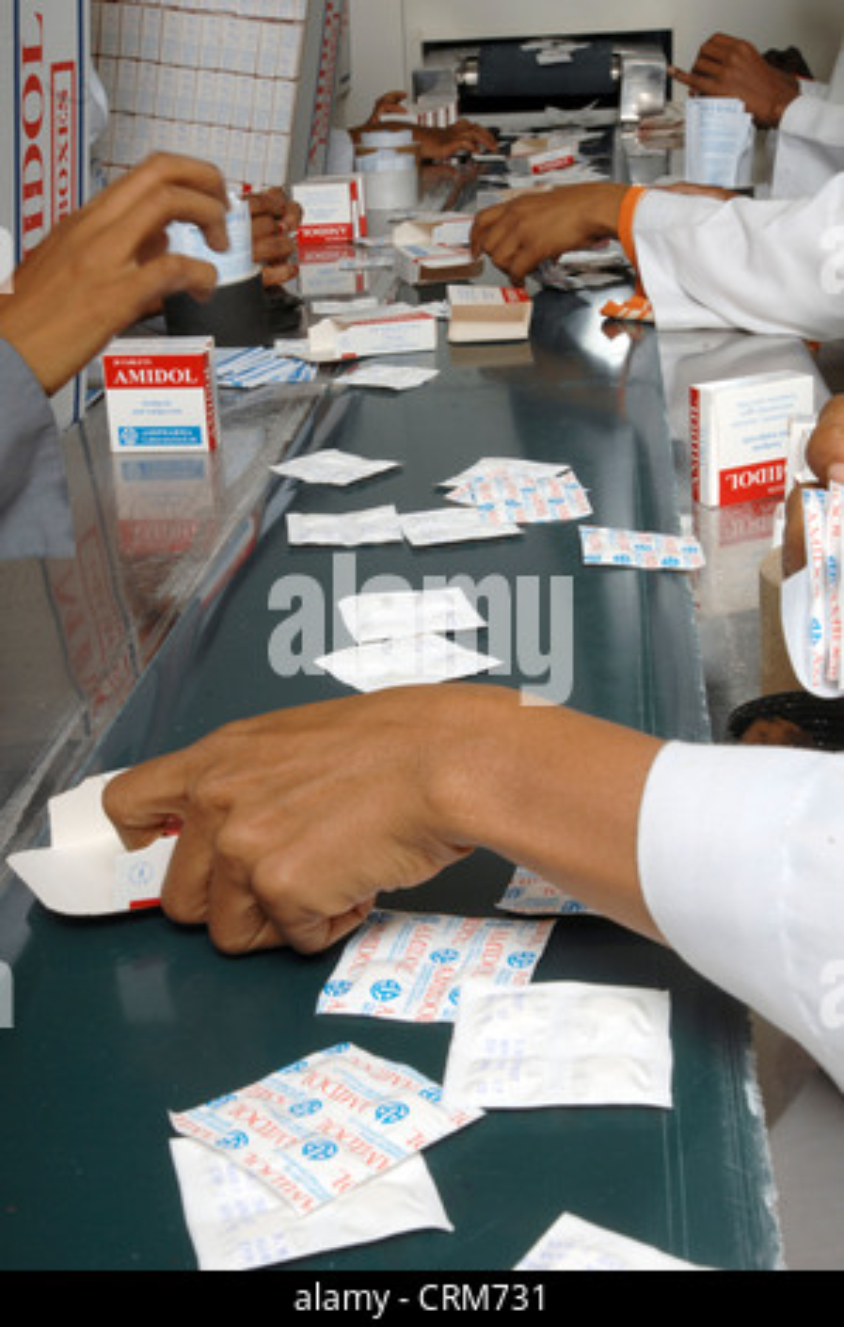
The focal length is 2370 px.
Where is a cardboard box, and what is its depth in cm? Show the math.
Location: (743, 436)
Opposite edges: (704, 503), (786, 371)
Size in pixels = √((786 − 704)² + (503 − 371)²) = 155 px
Actual size ≈ 9.4 cm
Depth = focal length × actual size ÷ size in pixels = 2370 × 9.4 ÷ 155 = 143.7 cm
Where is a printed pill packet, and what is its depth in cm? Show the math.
Location: (326, 1125)
Opposite edges: (182, 1136), (478, 1111)
Size in pixels = √((478 − 182)² + (1136 − 1111)²) = 297 px
Actual size ≈ 11.1 cm
Depth = focal length × actual size ÷ size in pixels = 2370 × 11.1 ÷ 297 = 88.6 cm
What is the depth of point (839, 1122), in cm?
94.8
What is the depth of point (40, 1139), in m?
0.885
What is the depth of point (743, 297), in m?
1.888
